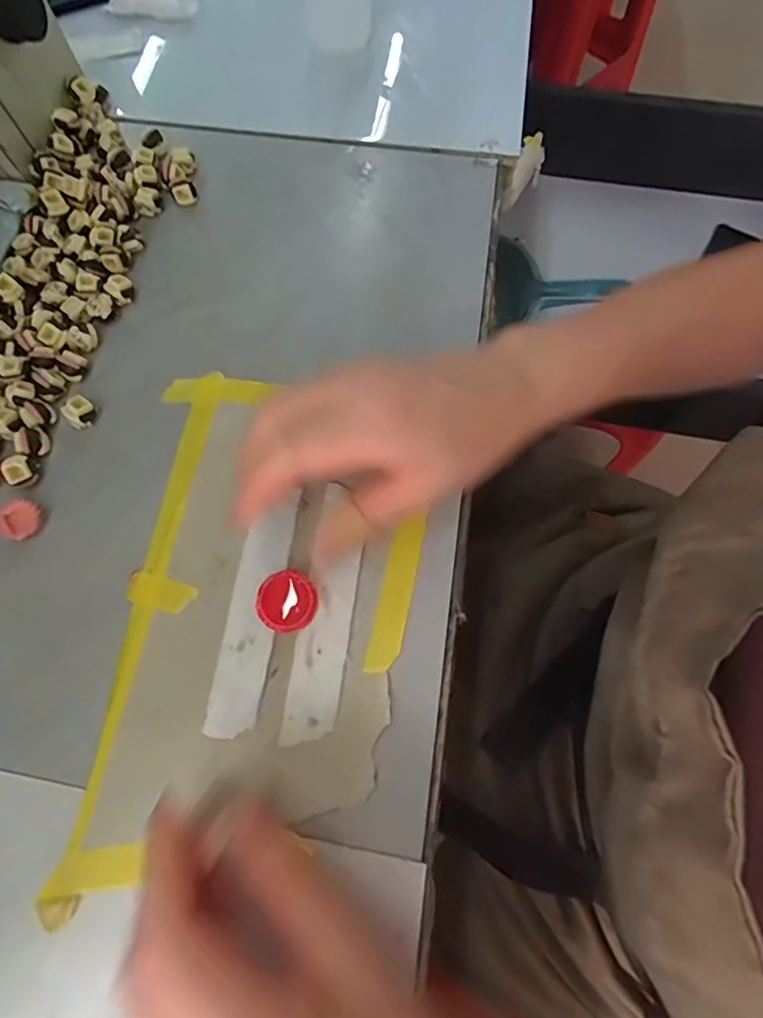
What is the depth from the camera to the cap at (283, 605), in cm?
25.1
